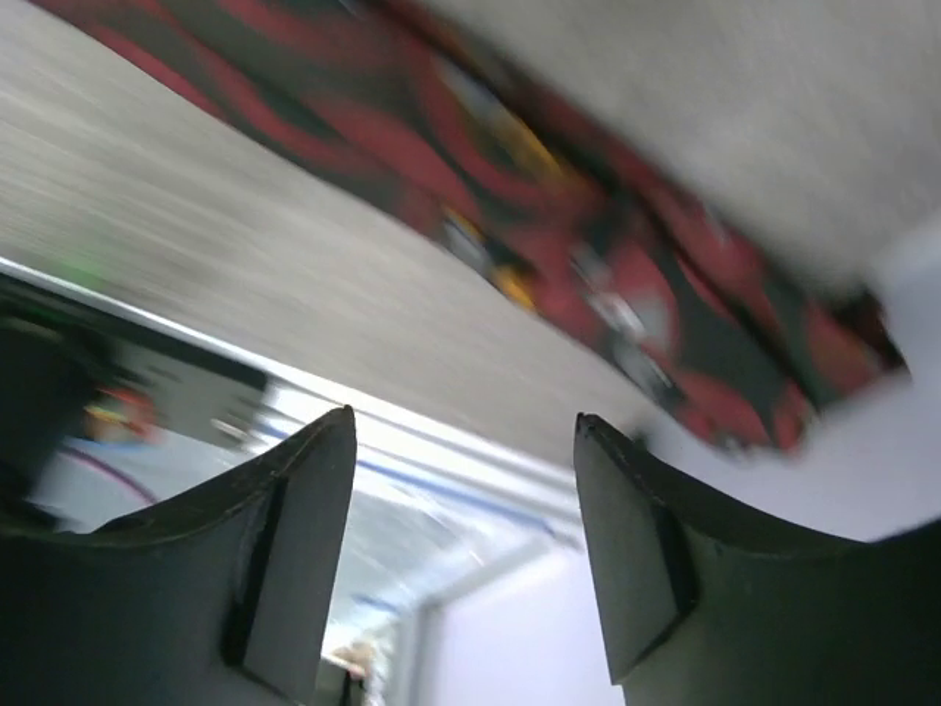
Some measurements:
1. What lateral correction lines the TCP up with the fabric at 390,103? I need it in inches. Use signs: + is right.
-0.8
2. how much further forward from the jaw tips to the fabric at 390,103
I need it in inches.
2.8
